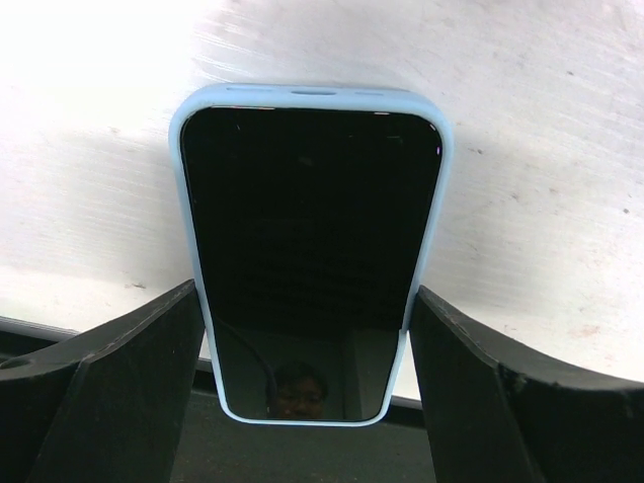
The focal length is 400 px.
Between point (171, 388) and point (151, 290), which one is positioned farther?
point (151, 290)

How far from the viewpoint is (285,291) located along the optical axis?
0.133 m

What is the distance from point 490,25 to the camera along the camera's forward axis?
98 mm

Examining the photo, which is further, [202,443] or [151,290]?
[202,443]

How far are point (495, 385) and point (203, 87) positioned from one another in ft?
0.324

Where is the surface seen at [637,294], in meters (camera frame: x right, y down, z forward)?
(0.119, 0.020, 0.149)

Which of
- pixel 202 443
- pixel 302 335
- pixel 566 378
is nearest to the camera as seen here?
pixel 566 378

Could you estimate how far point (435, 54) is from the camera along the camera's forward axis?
0.335 ft

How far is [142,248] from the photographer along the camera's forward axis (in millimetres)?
141

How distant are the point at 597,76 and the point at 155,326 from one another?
5.22 inches

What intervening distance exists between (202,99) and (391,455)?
0.209 m

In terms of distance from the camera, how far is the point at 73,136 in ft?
0.384

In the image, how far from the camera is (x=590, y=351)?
0.170 meters

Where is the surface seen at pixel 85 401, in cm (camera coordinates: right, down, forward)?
(-4.3, 2.9, 7.1)

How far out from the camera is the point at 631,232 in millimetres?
133

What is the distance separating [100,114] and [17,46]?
2.4cm

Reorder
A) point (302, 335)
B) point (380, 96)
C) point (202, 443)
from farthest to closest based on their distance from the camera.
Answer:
1. point (202, 443)
2. point (302, 335)
3. point (380, 96)

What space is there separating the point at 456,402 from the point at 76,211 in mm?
130

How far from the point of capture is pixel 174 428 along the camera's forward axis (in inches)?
4.56

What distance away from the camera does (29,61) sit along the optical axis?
0.344ft

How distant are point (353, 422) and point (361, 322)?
6.1 cm

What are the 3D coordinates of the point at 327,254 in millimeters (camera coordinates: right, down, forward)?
(2, 4, 125)

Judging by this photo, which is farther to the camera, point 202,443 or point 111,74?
point 202,443
